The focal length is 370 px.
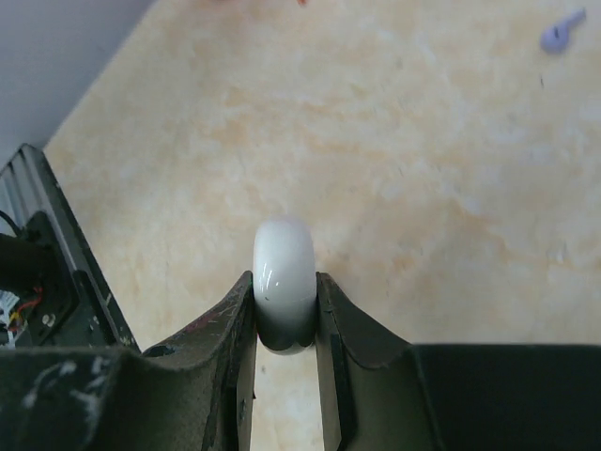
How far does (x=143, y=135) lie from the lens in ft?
1.505

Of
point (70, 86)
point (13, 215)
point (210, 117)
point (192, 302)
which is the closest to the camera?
point (192, 302)

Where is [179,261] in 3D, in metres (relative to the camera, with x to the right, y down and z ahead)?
(-0.115, 0.031, 0.350)

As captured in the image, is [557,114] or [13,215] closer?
[557,114]

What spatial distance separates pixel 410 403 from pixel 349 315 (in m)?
0.057

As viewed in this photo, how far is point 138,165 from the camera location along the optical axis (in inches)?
17.36

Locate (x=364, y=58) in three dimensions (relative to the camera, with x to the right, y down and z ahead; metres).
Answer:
(0.057, -0.150, 0.323)

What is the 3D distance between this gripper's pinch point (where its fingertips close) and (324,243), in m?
0.132

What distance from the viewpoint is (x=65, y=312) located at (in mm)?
393

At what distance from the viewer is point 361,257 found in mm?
261

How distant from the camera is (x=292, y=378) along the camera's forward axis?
25.5cm

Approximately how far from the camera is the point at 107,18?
0.610 m

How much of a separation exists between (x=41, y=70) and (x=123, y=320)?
487mm

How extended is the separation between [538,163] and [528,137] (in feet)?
0.065

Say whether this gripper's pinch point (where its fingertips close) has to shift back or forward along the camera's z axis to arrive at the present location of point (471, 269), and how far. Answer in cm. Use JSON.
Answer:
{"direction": "forward", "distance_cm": 7.4}

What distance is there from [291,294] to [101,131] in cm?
51.7

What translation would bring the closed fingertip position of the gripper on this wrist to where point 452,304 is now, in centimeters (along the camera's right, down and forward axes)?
(9.5, 2.6, 7.2)

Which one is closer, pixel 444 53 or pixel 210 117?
pixel 444 53

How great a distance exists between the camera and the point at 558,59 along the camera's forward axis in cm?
24.0

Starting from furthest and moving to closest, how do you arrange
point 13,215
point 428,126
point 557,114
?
point 13,215, point 428,126, point 557,114

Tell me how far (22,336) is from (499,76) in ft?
1.768

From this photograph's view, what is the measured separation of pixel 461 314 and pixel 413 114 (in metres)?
0.152

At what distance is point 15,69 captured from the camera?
57.6 centimetres

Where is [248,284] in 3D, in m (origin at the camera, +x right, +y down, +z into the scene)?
(-0.018, 0.019, 0.127)

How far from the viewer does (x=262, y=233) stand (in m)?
0.128

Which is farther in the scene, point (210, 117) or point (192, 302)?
point (210, 117)

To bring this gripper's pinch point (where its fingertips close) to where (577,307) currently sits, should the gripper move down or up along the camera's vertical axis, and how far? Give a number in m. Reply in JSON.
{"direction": "down", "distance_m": 0.022}
